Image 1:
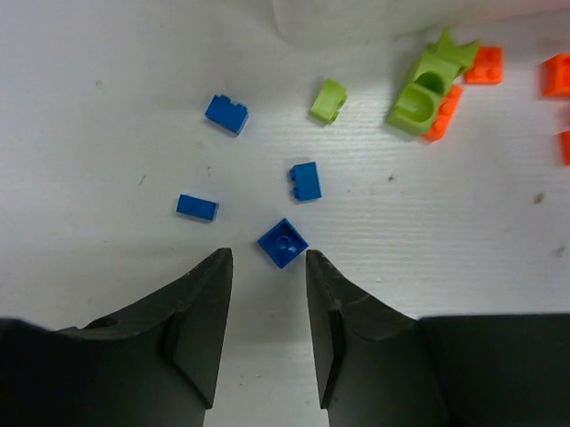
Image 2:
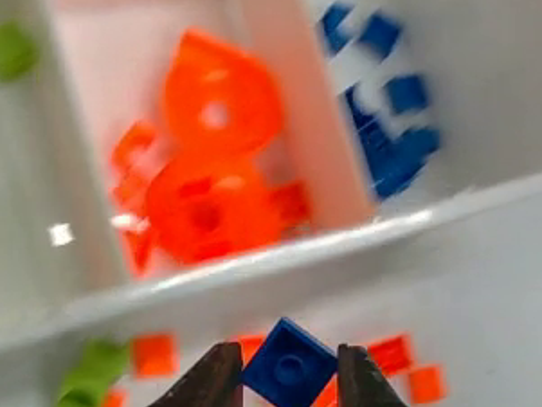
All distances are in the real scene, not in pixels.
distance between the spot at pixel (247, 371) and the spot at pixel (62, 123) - 0.14 m.
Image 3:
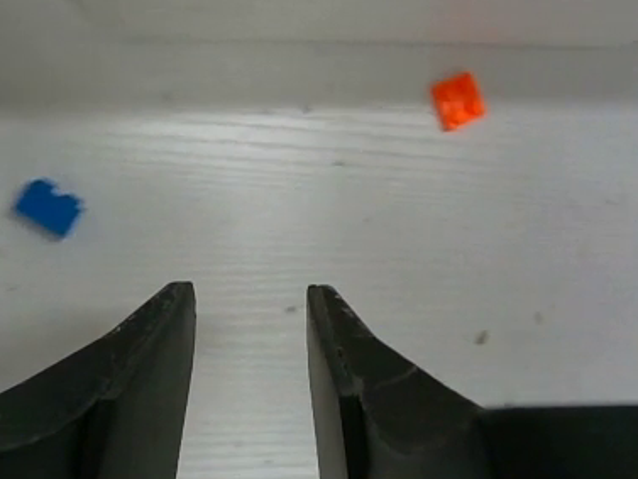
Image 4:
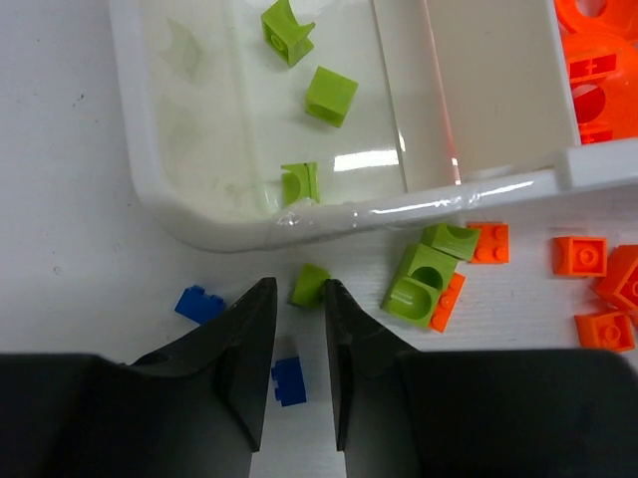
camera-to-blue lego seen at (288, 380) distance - 0.15 m.
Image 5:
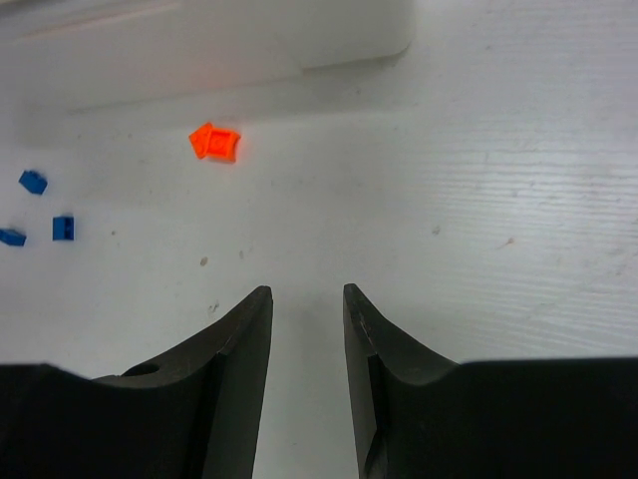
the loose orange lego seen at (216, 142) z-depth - 0.22 m.
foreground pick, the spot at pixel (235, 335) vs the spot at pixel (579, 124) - The spot at pixel (235, 335).
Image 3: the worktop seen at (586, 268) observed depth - 0.25 m.
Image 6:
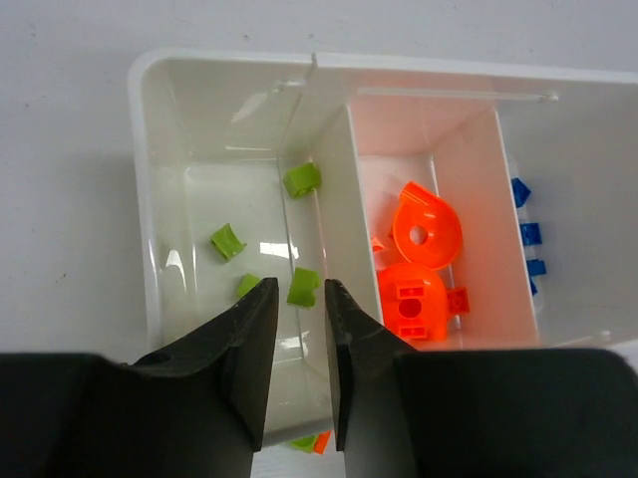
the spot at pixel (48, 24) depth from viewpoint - 0.22 m.
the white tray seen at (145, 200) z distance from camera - 0.13 m.
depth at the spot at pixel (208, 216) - 0.22 m.
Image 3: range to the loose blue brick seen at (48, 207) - 0.17 m.
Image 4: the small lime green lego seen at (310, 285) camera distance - 0.15 m.
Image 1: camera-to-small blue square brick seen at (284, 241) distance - 0.16 m.
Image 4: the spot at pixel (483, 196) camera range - 0.06 m.
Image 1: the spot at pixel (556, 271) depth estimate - 0.17 m.
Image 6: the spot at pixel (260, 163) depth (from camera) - 0.24 m.
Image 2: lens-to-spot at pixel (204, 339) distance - 0.29 m.
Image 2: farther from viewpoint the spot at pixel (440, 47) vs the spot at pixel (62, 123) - The spot at pixel (440, 47).
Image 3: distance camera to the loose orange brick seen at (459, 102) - 0.22 m.
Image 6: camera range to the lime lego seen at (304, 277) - 0.23 m.
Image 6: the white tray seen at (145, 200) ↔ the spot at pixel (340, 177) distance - 0.10 m.
